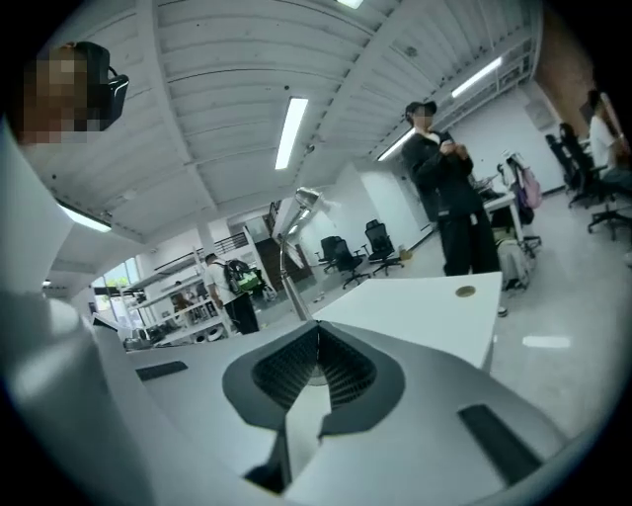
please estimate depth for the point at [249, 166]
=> 2.30 meters.
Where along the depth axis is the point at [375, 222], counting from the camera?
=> 3.18 meters.
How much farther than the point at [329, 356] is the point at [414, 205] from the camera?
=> 3.72 meters.
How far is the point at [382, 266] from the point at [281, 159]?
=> 2.84 meters.
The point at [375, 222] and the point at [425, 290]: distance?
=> 3.01 meters.
